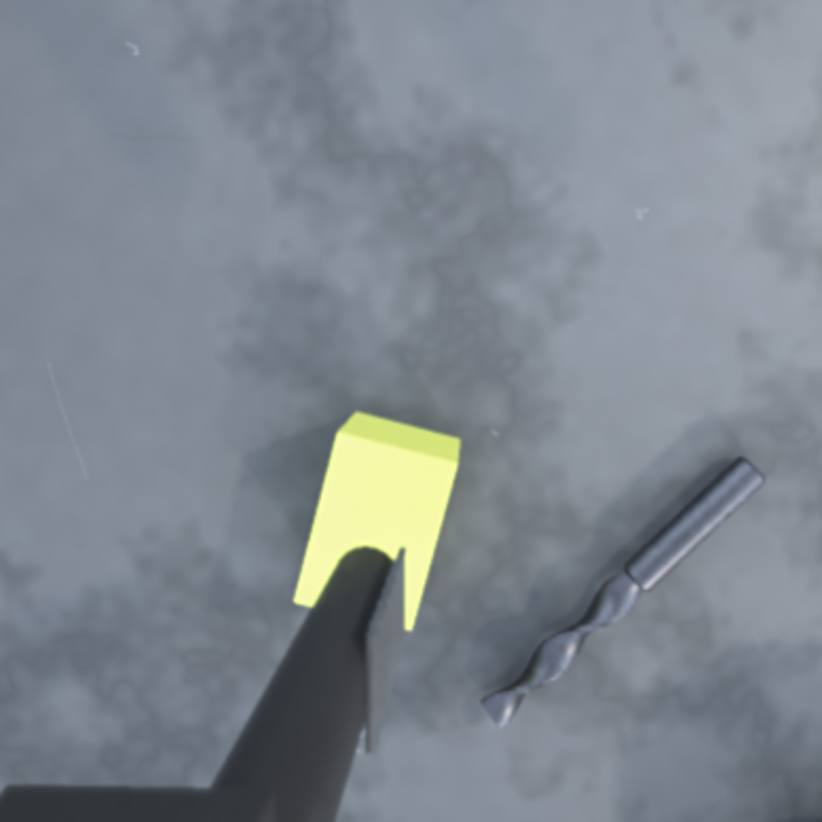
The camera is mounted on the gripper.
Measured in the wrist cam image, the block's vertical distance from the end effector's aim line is 7mm up.
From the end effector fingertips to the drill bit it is 50mm.
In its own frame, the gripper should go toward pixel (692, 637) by 27mm right and 37mm down.
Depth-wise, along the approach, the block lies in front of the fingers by 29mm.
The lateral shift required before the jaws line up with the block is 48mm left.
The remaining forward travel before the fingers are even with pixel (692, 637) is 52mm.
